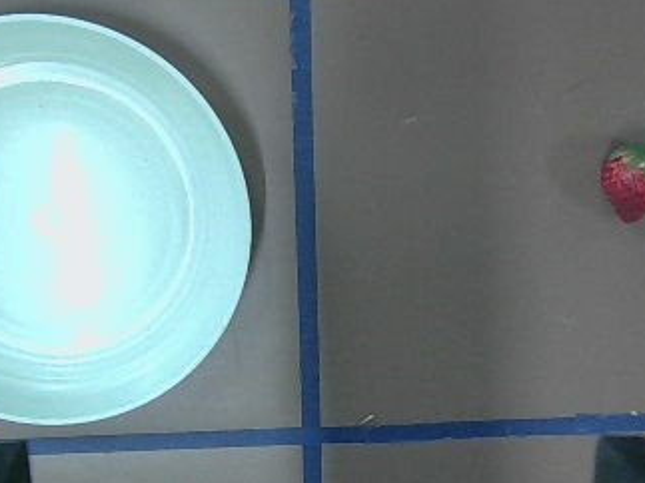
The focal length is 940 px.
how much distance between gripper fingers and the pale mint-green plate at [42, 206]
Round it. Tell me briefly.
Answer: I estimate 32 cm.
